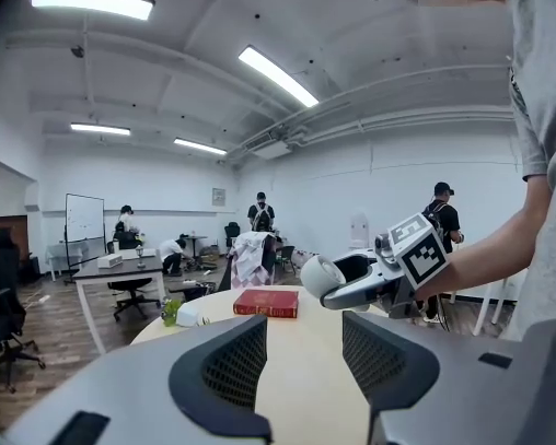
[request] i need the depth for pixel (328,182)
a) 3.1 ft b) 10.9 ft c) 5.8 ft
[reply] b
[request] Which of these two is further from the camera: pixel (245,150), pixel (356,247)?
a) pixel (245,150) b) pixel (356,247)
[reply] a
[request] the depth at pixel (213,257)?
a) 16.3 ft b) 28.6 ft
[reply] a
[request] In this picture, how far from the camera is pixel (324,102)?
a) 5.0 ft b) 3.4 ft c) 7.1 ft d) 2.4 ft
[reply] c
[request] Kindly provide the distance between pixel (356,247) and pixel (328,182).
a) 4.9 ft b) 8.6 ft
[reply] a
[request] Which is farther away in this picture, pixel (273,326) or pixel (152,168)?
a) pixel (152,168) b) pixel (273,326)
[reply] a
